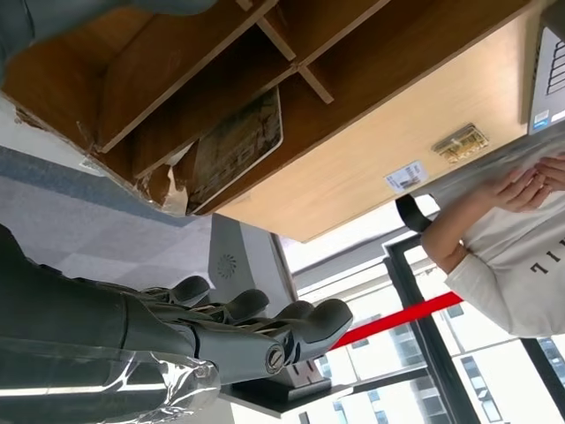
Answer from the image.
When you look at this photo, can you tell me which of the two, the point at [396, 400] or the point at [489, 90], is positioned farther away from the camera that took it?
point at [396, 400]

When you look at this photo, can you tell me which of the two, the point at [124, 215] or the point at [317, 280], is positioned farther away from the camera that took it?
point at [317, 280]

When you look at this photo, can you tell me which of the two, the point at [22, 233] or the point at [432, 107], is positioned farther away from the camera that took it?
point at [22, 233]

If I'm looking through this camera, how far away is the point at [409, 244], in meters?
3.72

